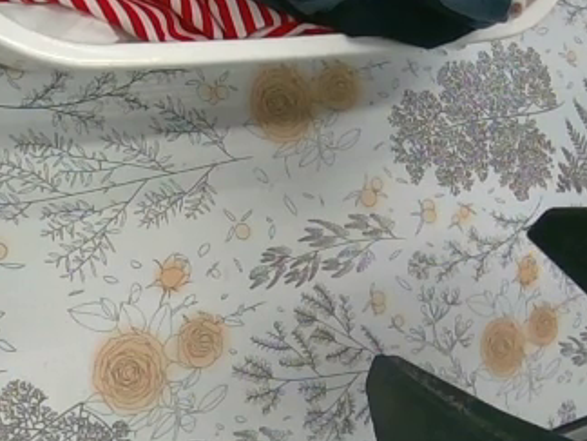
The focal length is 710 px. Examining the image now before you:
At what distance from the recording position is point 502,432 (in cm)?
10.4

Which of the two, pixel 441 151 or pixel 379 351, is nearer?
pixel 379 351

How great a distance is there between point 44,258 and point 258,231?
0.397ft

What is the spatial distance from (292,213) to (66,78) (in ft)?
0.474

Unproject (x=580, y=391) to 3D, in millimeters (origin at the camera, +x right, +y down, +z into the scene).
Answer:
(199, 121, 529)

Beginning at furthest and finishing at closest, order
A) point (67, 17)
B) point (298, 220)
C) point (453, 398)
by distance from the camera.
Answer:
point (298, 220)
point (67, 17)
point (453, 398)

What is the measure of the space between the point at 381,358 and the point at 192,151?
246 millimetres

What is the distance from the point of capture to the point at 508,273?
50.0 centimetres

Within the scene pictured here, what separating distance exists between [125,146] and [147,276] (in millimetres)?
67

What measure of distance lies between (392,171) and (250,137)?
0.100 meters

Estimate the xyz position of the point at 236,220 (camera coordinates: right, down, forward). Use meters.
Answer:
(-0.032, 0.000, 0.389)

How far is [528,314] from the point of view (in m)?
0.507

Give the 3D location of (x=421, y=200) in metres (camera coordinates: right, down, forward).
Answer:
(0.077, -0.011, 0.464)

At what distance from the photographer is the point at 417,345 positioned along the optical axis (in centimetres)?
45.1

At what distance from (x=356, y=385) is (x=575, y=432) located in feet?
0.636

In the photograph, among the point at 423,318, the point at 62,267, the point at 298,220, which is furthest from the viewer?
the point at 423,318

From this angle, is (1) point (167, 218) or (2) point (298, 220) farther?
(2) point (298, 220)

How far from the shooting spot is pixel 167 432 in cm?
35.3

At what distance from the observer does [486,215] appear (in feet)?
1.622

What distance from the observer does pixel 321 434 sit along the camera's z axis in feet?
1.329

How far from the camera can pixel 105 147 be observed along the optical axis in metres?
0.352

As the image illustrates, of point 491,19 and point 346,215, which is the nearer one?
point 491,19

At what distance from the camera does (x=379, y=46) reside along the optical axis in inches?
13.34
